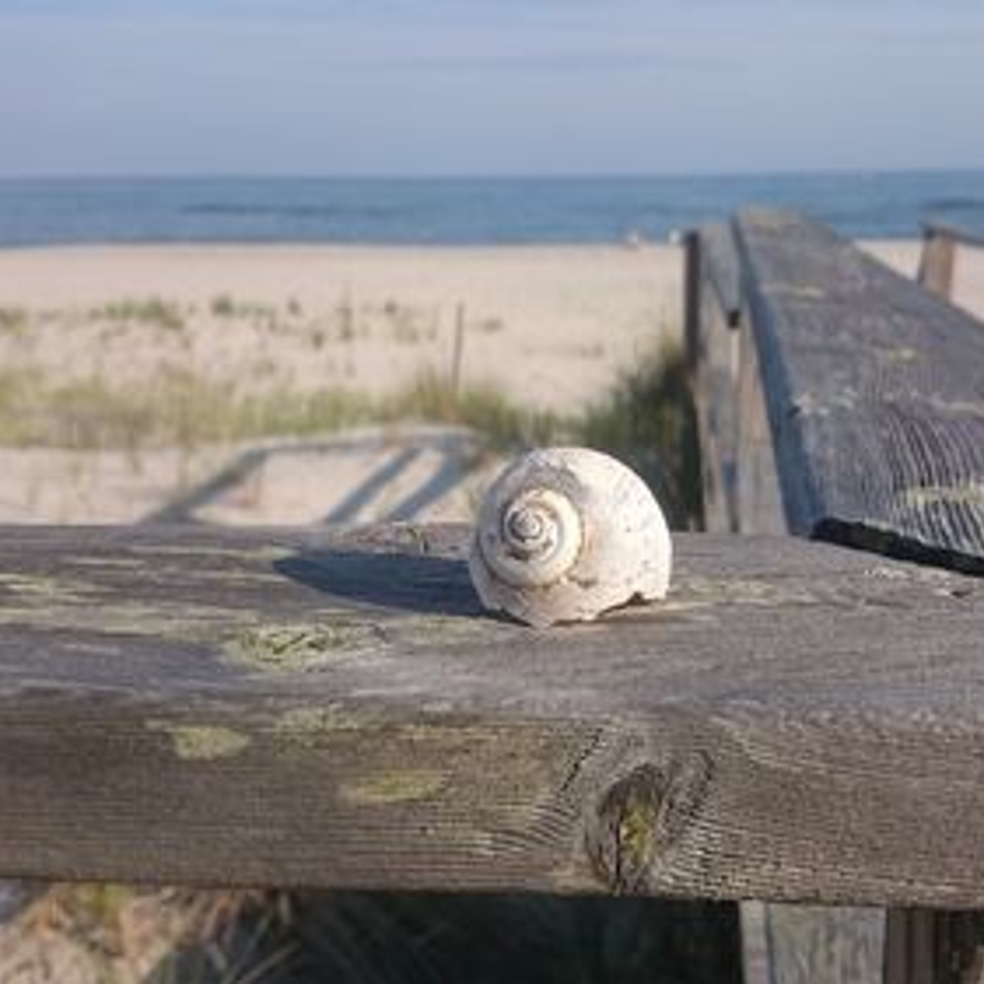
Query: Planning a pinch grasp on the snail shell: how wide is it? Round it.
Result: 2 inches
Query: Length of the straight line joining the knot in wood located at x=628, y=828 and the snail shell located at x=569, y=537? Round it.
Result: 3 inches
Query: How far back from the lens is the snail shell? Round it.
Result: 24 inches
Query: What's the end-to-end length of the knot in wood? Round it.
Result: 1 inch
